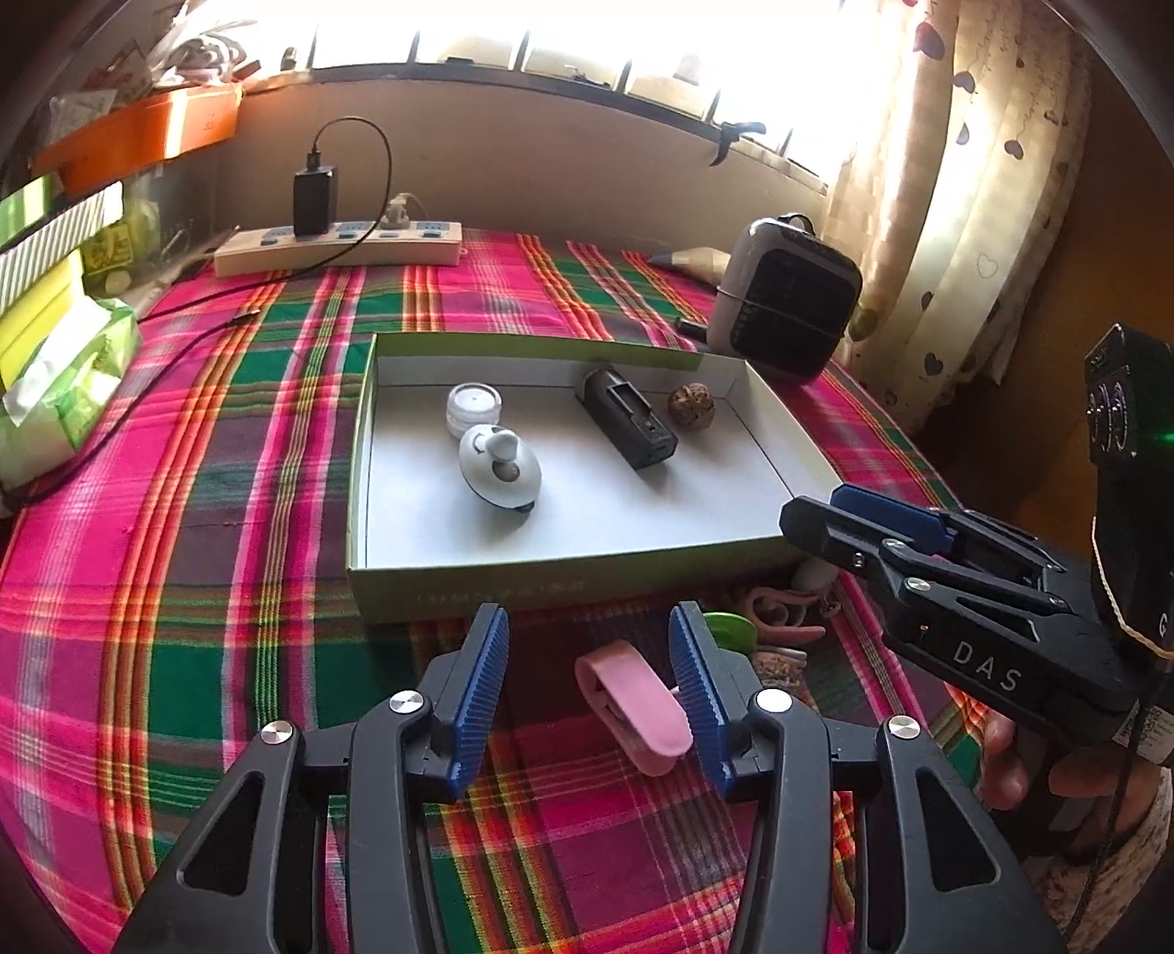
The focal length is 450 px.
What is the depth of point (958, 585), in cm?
9.4
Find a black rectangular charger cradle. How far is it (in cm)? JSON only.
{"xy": [629, 419], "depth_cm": 23.4}
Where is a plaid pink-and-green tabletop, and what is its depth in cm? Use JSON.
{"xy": [221, 558], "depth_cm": 14.1}
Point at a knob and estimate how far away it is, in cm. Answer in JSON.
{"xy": [500, 465], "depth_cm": 18.5}
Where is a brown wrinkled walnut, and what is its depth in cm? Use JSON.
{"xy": [690, 403], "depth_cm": 25.8}
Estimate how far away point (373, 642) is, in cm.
14.3
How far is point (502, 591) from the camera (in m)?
0.148
